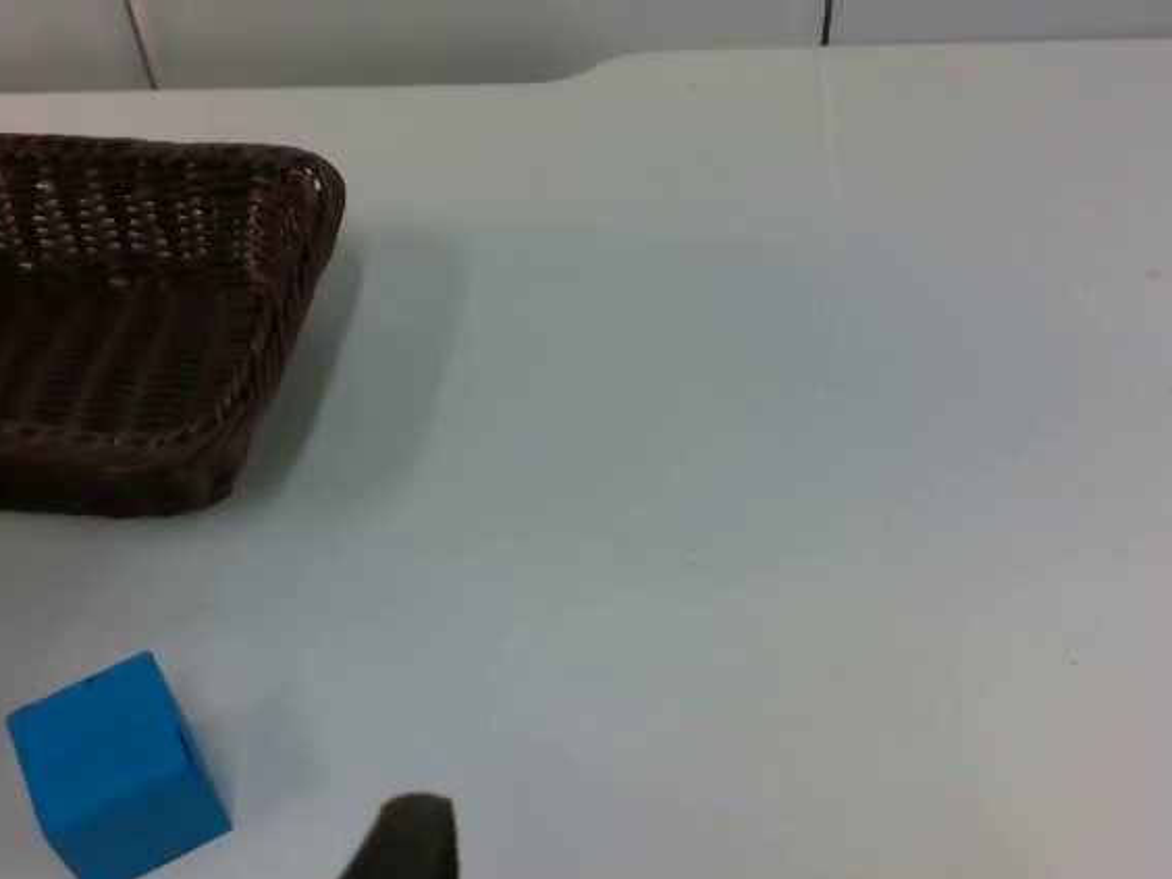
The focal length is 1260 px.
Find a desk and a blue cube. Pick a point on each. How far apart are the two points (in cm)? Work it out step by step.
Desk: pixel (784, 416), depth ≈ 53.2 cm
Blue cube: pixel (115, 771), depth ≈ 39.1 cm
Gap across the image ≈ 26.6 cm
Depth gap = 53.2 − 39.1 = 14.1 cm
Straight-line distance = √(gap across the image² + depth gap²) = √(26.6² + 14.1²) = 30.1 cm
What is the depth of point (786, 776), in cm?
42.6
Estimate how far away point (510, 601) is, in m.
0.481
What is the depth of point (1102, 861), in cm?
39.9
